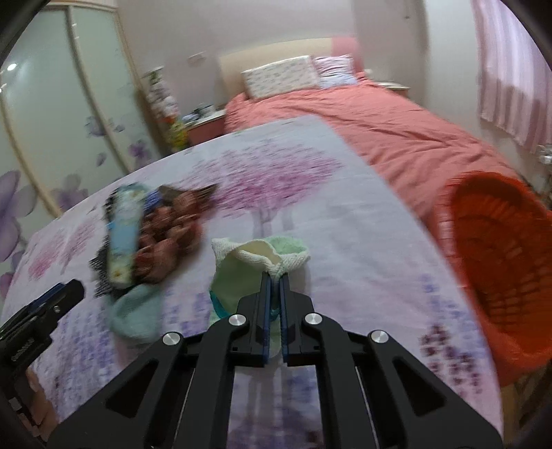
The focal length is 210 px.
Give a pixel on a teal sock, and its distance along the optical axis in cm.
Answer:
(135, 311), 13.6 cm

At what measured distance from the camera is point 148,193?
0.189 meters

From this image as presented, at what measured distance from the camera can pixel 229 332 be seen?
6.7cm

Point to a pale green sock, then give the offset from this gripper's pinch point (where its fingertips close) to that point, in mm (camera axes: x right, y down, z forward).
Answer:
(248, 266), offset (-17, -12, -7)

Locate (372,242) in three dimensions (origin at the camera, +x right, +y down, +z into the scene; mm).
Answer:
(79, 14, 162)

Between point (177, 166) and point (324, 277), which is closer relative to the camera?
point (324, 277)

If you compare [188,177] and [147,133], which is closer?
[188,177]

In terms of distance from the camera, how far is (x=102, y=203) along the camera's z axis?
0.348m

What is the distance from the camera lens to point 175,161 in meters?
0.381

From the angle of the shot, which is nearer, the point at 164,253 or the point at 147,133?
the point at 164,253

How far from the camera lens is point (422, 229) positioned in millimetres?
157

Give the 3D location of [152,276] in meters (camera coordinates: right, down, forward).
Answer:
(-0.106, 0.044, 0.156)

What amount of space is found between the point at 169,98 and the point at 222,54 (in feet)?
2.209

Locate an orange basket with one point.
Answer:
[497,263]

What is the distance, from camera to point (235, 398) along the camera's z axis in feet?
0.328

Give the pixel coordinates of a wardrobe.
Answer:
(52, 121)

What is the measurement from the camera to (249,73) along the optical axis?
1580 millimetres

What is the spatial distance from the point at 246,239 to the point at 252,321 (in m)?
0.120

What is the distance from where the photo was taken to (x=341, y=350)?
58 mm

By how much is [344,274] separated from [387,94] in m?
1.855

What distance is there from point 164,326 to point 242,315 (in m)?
0.114
